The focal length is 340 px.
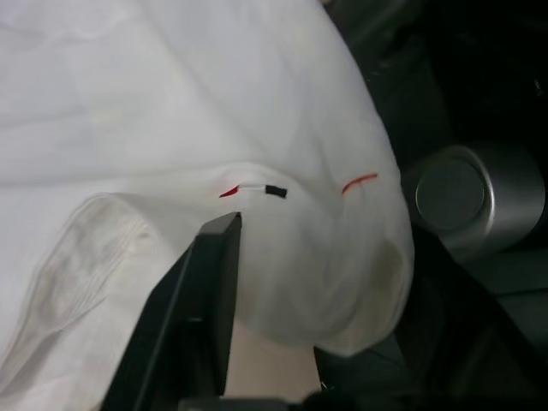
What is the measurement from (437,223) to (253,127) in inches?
8.66

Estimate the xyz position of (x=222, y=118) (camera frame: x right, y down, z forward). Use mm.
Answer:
(-18, -34, 129)

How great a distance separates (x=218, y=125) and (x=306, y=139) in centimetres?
3.5

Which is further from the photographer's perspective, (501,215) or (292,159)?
(501,215)

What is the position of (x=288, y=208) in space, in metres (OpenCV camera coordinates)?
(0.005, 0.001, 0.102)

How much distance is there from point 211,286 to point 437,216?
0.864ft

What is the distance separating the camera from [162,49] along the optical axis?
0.514 feet

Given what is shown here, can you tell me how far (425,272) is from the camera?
2.66 inches

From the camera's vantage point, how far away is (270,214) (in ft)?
0.338

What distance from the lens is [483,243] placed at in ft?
0.856

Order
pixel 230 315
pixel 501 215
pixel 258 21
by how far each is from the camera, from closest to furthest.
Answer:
pixel 230 315, pixel 258 21, pixel 501 215

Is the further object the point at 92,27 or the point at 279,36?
the point at 92,27

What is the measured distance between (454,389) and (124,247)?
0.346 feet

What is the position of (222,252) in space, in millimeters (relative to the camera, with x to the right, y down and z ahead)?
(-11, 10, 76)

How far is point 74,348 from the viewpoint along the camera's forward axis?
0.396 ft

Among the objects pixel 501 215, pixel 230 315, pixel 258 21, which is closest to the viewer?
pixel 230 315

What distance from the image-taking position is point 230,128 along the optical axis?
12.6 cm

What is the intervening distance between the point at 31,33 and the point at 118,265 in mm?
148

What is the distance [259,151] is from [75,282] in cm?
8.1

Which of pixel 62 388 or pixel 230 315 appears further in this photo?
pixel 62 388

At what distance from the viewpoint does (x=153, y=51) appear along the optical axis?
6.23 inches

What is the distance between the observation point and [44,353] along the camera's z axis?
12.2 centimetres

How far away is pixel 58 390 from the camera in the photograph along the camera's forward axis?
119mm
